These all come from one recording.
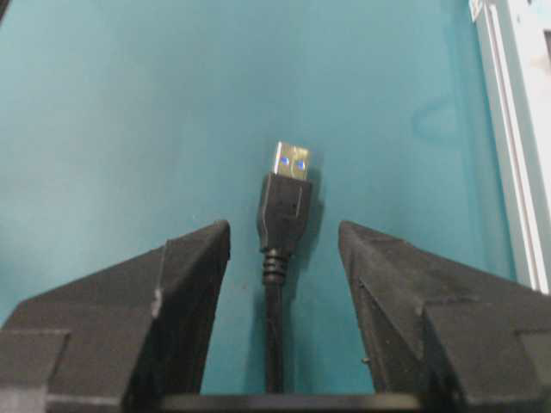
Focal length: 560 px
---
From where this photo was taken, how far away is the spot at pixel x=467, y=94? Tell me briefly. Close to 22.4 centimetres.
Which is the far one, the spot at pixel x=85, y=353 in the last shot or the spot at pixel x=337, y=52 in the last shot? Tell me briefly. My answer is the spot at pixel x=337, y=52 in the last shot.
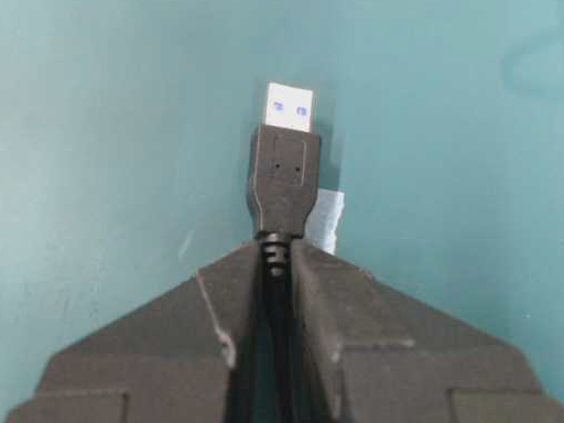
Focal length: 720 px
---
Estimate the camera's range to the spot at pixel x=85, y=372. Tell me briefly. 8.2 centimetres, roughly.
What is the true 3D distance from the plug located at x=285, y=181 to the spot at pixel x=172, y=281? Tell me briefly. ~3.3 centimetres
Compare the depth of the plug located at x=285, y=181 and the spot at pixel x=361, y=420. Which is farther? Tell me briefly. The plug located at x=285, y=181 sits farther back.
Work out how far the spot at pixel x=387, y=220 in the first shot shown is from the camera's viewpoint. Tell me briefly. I'd estimate 20.0 centimetres.
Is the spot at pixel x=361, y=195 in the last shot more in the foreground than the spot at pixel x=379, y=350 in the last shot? No
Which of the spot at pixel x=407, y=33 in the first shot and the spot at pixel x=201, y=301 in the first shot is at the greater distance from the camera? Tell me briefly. That's the spot at pixel x=407, y=33 in the first shot.
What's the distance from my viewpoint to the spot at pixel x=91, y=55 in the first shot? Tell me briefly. It's roughly 22.5 centimetres from the lens.
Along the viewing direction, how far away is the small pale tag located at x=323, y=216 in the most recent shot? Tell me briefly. About 16.0 centimetres.
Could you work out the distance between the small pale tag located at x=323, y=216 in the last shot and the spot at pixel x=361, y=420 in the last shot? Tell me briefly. Just about 8.3 centimetres.
